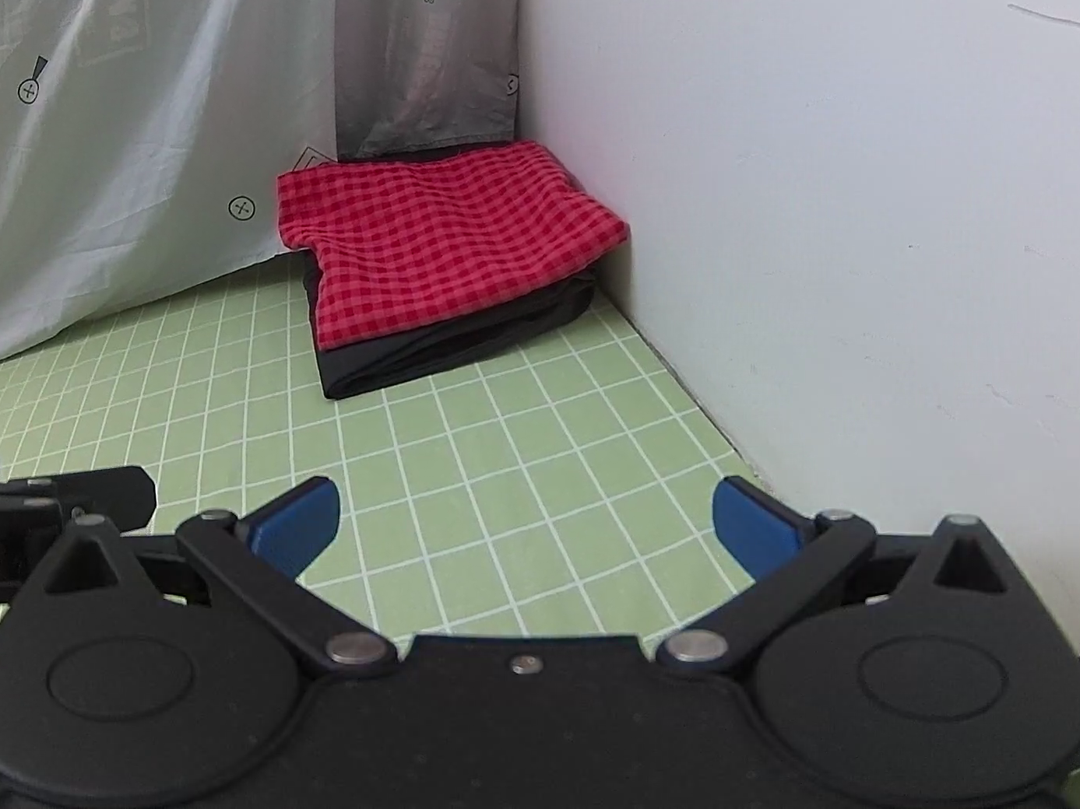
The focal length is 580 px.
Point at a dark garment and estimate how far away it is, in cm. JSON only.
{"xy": [386, 361], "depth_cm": 42.9}
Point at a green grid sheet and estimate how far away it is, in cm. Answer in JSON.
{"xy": [529, 491], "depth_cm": 35.0}
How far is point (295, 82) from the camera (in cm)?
45.8
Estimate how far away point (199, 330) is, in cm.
51.8
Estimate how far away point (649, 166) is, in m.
0.39
